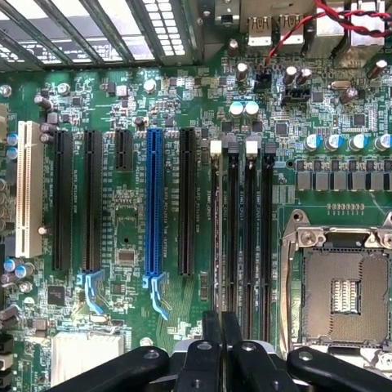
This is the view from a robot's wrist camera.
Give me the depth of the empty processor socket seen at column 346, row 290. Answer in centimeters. Roughly 19.2 centimeters from the viewpoint.
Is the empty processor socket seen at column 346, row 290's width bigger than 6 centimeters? No.
